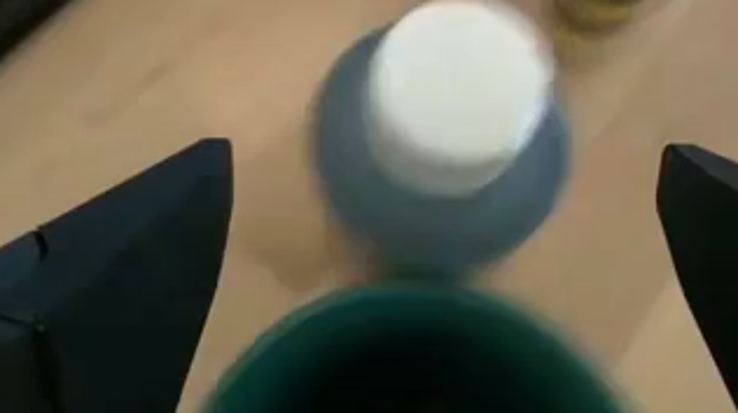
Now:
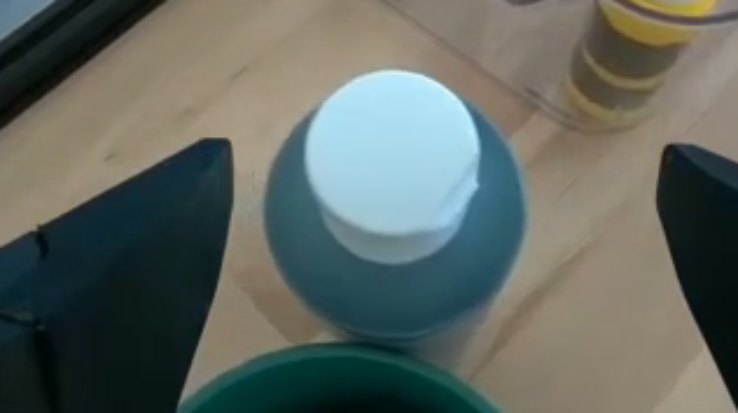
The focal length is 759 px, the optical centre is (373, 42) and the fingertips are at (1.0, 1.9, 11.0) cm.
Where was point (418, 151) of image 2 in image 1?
[485, 83]
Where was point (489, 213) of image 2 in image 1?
[538, 141]
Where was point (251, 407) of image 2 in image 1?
[295, 357]
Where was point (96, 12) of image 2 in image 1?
out of view
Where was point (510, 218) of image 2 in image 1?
[555, 145]
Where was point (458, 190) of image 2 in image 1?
[523, 119]
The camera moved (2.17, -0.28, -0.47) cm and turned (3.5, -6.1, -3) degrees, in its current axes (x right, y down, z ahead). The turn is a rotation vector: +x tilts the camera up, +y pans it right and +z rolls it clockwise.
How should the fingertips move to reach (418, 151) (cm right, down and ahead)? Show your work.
Same point in image 1: (485, 83)
Lens distortion: small
Corrected for the turn = (485, 83) rotated by (-3.5, 6.1, 3) degrees = (566, 139)
Shift in x = 566 - 418 = 148 px
Pixels from centre = 566 - 373 = 193 px
Depth = (focal length * move right - pixels from centre * move ahead) / shift = (759 * 2.17 - 193 * (-0.47)) / 148 = (1647.03 - (-90.71)) / 148 = 1737.74 / 148 = 11.7 cm
Right of the camera = (x - centre x) * depth / focal length = (418 - 373) * 11.7 / 759 = 0.7 cm
Down from the camera = (y - centre y) * depth / focal length = (151 - 42) * 11.7 / 759 = 1.7 cm
From the fingertips = (right, down, depth) - fingertips = (0.7, 1.7, 11.7) - (1.0, 1.9, 11.0) = (-0.3, -0.2, 0.7) cm
Is that point where the fingertips would close? maybe
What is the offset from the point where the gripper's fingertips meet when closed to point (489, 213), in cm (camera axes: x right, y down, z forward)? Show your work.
Same point in image 1: (538, 141)
Lens distortion: small
Corrected for the turn = (538, 141) rotated by (-3.5, 6.1, 3) degrees = (620, 203)
Shift in x = 620 - 489 = 131 px
Pixels from centre = 620 - 373 = 247 px
Depth = (focal length * move right - pixels from centre * move ahead) / shift = (759 * 2.17 - 247 * (-0.47)) / 131 = (1647.03 - (-116.09)) / 131 = 1763.12 / 131 = 13.5 cm
Right of the camera = (x - centre x) * depth / focal length = (489 - 373) * 13.5 / 759 = 2.1 cm
Down from the camera = (y - centre y) * depth / focal length = (213 - 42) * 13.5 / 759 = 3.0 cm
From the fingertips = (right, down, depth) - fingertips = (2.1, 3.0, 13.5) - (1.0, 1.9, 11.0) = (1.1, 1.1, 2.5) cm
Is that point where the fingertips would close? no
